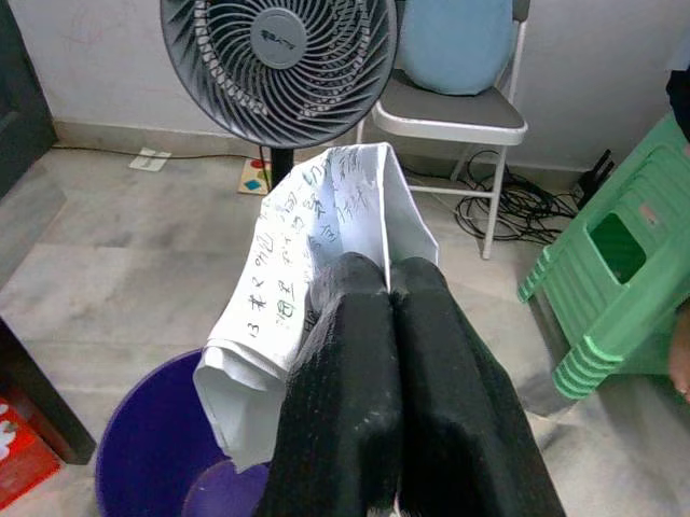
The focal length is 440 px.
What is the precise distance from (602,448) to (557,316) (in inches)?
10.83

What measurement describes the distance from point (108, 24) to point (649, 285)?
56.23 inches

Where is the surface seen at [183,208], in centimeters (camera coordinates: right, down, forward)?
(-44.9, -13.4, 124.7)

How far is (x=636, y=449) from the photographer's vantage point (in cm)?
88.6

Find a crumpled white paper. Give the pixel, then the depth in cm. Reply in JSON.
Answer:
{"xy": [313, 260], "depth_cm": 11.8}

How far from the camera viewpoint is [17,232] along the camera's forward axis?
3.666 ft

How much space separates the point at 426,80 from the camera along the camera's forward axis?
42.69 inches

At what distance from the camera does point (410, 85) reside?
110.1cm

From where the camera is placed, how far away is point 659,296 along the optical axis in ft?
2.51

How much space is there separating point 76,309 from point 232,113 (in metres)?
0.71

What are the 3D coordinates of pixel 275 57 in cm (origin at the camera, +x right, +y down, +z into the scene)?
(-7.3, -21.7, 48.1)

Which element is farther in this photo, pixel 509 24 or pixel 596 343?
pixel 509 24

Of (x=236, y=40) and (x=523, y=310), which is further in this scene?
(x=523, y=310)

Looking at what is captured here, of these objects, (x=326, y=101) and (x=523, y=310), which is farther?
(x=523, y=310)

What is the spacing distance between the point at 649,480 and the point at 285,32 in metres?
1.01

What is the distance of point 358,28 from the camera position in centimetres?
47.2

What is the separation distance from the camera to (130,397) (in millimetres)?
550

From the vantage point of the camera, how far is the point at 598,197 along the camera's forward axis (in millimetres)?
926
